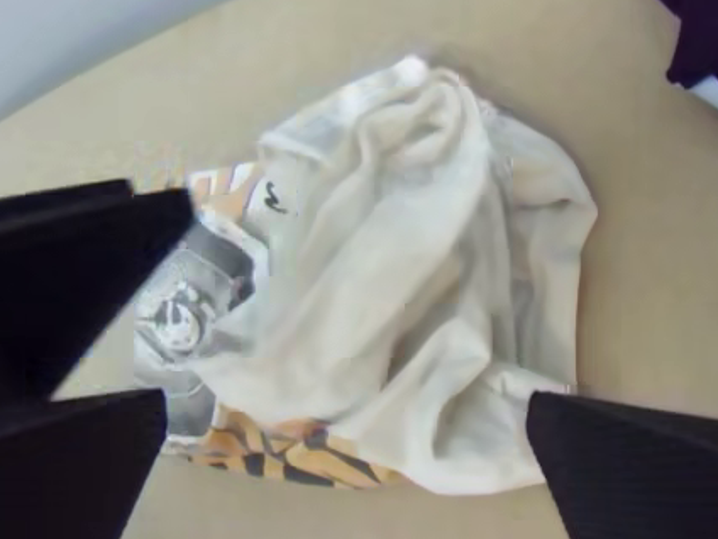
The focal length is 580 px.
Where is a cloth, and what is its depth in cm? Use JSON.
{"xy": [415, 373], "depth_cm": 30.6}
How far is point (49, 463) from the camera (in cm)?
6.7
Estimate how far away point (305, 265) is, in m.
0.307
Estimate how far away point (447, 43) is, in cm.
37.4
